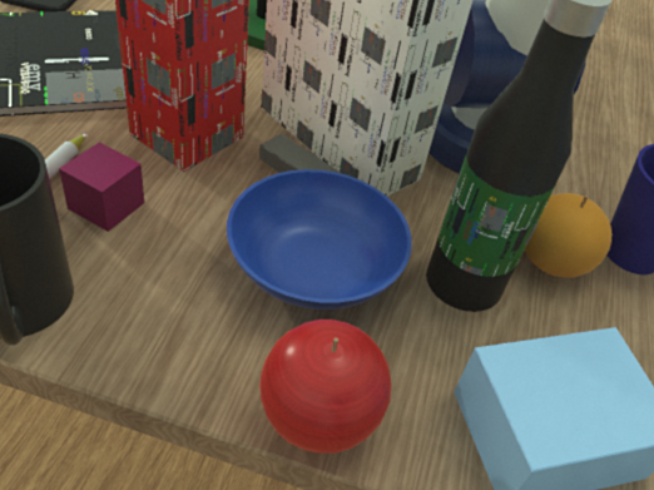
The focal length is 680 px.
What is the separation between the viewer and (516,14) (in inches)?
20.02

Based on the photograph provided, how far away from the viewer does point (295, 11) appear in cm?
53.7

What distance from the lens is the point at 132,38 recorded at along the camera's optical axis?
0.509 m

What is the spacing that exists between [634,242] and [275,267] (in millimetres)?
280

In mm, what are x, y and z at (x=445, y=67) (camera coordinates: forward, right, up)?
(503, 88, 132)

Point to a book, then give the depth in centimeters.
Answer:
(9, 64), 61.8 centimeters

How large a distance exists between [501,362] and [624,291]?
0.608 feet

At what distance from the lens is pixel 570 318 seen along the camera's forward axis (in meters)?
0.501

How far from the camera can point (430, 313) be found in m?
0.488

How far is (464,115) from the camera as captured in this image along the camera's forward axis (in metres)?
0.594

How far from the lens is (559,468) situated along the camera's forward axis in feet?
1.185

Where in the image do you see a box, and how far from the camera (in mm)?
[182,6], 460 mm

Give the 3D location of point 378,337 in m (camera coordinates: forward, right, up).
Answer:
(0.468, 0.036, -0.064)

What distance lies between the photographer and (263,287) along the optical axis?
17.47 inches

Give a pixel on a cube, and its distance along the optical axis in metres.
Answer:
(103, 186), 0.481 metres
